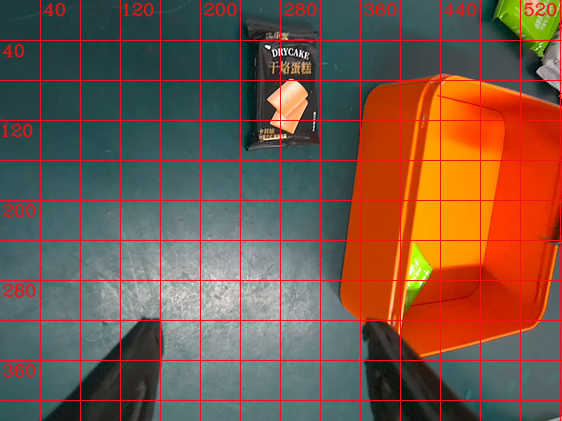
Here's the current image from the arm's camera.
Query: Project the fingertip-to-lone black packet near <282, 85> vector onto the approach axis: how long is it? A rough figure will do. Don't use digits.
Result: Thirteen centimetres
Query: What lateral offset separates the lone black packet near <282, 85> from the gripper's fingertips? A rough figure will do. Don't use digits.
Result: Right by one centimetre
